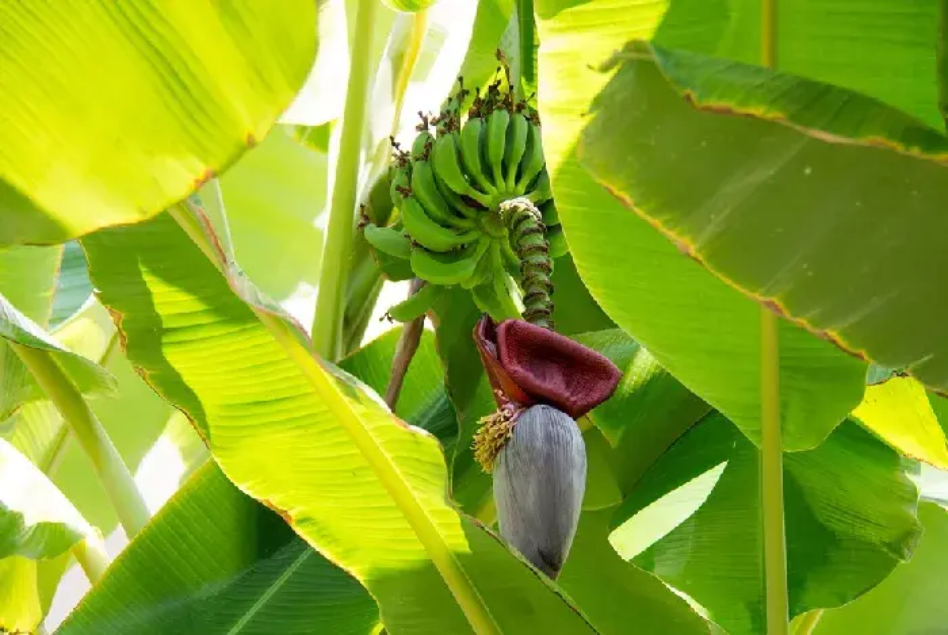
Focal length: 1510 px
the fruit stem at (x=531, y=259) or the banana bunch at (x=467, y=199) farther away: the banana bunch
measured depth of the green banana at (x=448, y=263): 2.11 metres
farthest of the spot at (x=833, y=271) and the spot at (x=607, y=484): the spot at (x=607, y=484)
